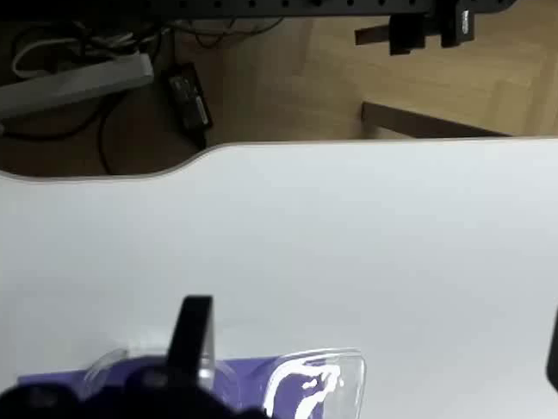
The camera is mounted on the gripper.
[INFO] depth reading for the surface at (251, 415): 9.7 centimeters.
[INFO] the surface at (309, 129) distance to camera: 143.6 centimeters.
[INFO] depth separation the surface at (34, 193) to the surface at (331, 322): 11.1 centimeters.
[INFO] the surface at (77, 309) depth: 62.3 centimeters.
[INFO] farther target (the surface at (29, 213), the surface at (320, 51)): The surface at (320, 51).
